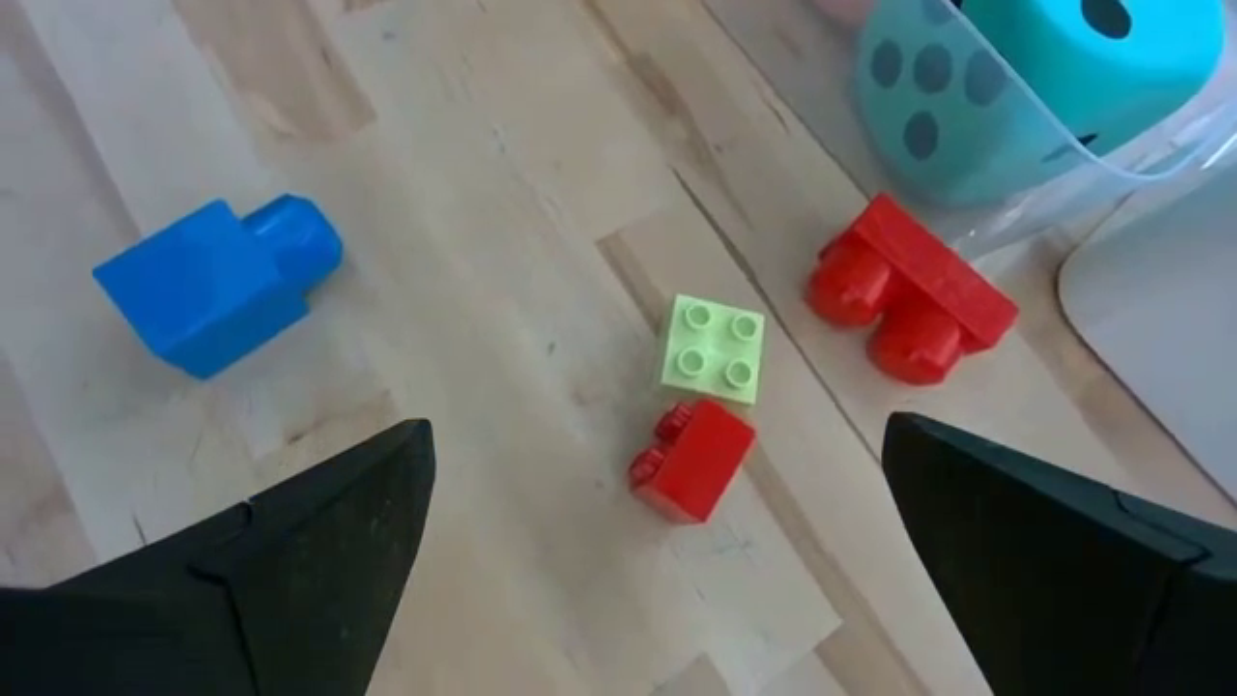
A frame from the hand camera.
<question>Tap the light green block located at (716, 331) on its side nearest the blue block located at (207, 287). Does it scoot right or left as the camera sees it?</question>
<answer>Right</answer>
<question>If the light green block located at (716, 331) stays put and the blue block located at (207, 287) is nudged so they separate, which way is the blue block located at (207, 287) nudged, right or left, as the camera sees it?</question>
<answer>Left</answer>
